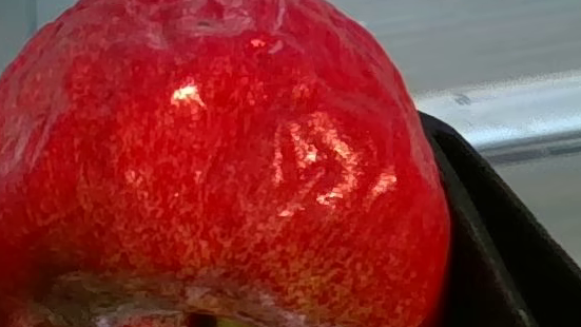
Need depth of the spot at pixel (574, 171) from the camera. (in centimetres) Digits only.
38.0

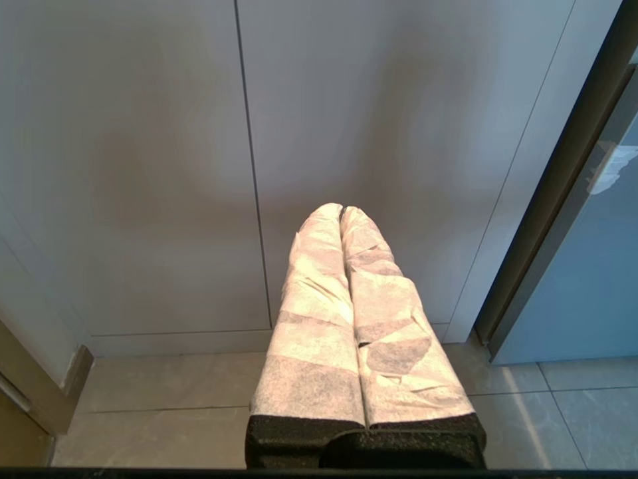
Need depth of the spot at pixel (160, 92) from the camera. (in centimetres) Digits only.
64.5

